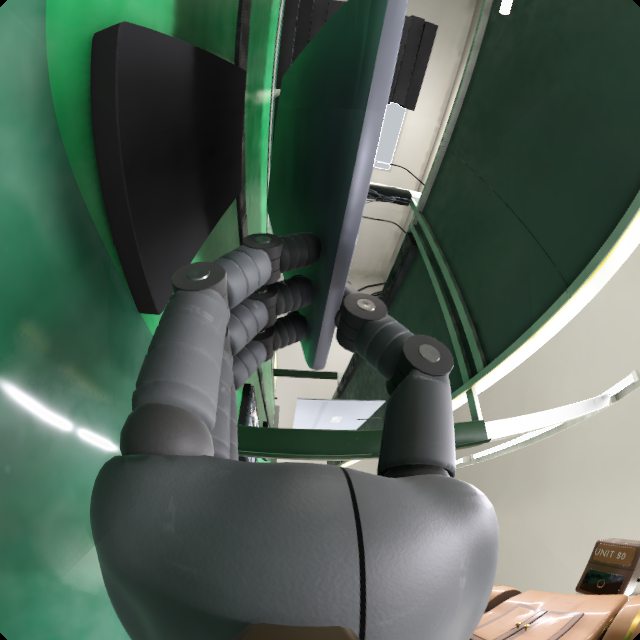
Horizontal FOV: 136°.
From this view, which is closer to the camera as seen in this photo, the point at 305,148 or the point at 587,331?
the point at 305,148

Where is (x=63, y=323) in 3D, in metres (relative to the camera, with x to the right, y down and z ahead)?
(-0.130, 0.002, 0.093)

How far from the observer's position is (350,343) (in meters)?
0.115

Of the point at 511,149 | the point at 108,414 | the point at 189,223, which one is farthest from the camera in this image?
the point at 511,149

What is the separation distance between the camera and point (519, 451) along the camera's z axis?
1.563 metres

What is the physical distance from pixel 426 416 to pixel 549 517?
2.316 m

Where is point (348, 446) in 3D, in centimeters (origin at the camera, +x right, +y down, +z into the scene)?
(4.6, 20.2, 39.7)

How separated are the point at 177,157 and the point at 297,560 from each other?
0.231 meters

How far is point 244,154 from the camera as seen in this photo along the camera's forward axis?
0.405 m

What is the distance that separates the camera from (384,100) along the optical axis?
0.063 m

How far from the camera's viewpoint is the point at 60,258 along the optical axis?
0.086 m

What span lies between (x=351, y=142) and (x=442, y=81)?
4.218 metres

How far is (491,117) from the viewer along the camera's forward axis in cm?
40.1

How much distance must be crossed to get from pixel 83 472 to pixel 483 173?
76.2 cm

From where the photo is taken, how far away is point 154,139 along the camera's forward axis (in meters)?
0.122

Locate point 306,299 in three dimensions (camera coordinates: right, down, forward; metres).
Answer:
(-0.006, -0.010, 0.126)

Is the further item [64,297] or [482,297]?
[482,297]

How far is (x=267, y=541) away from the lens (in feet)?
0.075

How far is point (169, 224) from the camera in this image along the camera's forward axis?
17.4 centimetres

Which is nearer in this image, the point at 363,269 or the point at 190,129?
the point at 190,129

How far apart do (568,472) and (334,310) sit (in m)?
2.145

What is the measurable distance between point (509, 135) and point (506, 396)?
2.181 meters

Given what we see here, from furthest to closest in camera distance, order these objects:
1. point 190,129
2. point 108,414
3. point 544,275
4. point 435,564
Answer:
1. point 544,275
2. point 190,129
3. point 108,414
4. point 435,564
